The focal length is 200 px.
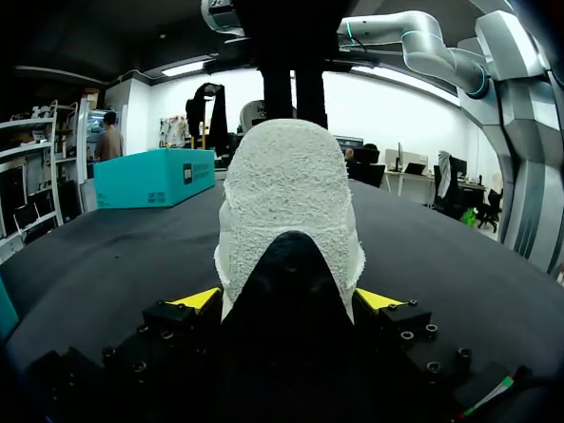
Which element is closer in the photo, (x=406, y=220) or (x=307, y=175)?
(x=307, y=175)

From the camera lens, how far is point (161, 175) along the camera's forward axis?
1.319 ft

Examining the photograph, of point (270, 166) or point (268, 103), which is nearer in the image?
point (270, 166)

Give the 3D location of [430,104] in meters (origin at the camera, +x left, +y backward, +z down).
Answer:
(-2.926, -2.757, -2.178)

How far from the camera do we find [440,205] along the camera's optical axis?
6.870ft

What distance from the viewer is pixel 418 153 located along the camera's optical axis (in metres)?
3.058

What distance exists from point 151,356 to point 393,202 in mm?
565

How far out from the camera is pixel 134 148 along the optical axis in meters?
2.692

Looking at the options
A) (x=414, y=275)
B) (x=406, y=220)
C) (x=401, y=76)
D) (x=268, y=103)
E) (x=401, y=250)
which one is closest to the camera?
(x=268, y=103)

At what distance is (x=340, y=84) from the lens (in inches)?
109.67

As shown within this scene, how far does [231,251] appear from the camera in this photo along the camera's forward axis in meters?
0.089

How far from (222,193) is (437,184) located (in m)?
2.793

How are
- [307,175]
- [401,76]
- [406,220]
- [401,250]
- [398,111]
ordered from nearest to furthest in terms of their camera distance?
1. [307,175]
2. [401,250]
3. [406,220]
4. [401,76]
5. [398,111]

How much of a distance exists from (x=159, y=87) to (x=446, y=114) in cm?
580.1

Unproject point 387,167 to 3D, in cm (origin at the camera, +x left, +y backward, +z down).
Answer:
(-180.6, -306.0, -76.3)

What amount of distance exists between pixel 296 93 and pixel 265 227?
0.104 m

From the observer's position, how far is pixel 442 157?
1.943 m

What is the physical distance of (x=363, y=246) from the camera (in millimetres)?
233

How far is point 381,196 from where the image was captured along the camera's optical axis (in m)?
0.571

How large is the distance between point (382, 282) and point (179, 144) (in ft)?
12.057

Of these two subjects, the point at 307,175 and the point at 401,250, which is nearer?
the point at 307,175

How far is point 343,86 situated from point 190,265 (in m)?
3.574

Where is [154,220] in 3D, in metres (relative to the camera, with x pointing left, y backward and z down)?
(0.247, -0.334, 0.015)
